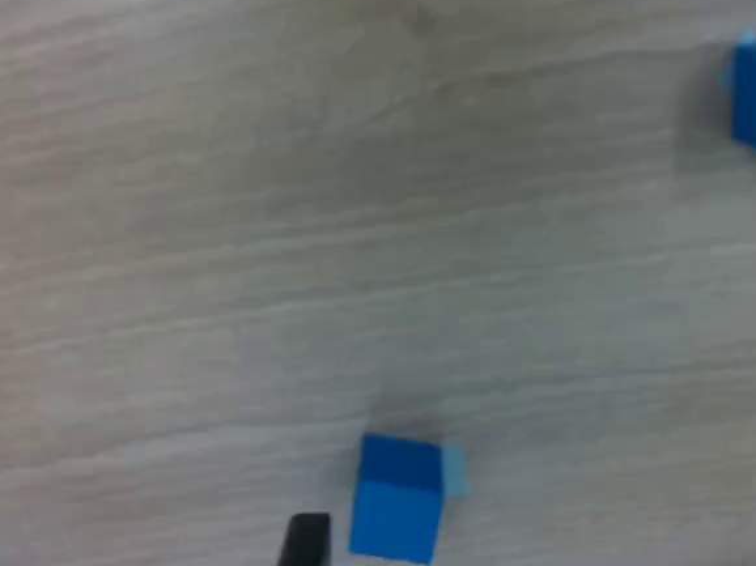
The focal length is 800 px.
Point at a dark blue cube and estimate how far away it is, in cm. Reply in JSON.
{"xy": [398, 510], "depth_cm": 23.2}
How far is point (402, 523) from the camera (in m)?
0.23
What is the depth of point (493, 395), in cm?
25.1
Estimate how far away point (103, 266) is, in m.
0.24
